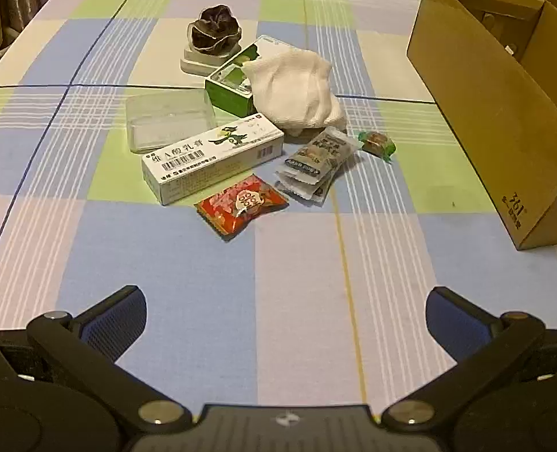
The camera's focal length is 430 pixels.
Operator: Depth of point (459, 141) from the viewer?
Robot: 44.3 cm.
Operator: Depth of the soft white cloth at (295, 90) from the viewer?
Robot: 39.1 cm.
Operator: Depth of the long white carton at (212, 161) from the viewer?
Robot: 35.0 cm.
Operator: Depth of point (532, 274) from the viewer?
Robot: 33.7 cm.
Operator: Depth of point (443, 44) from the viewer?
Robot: 44.2 cm.
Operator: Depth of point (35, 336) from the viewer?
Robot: 8.2 cm.
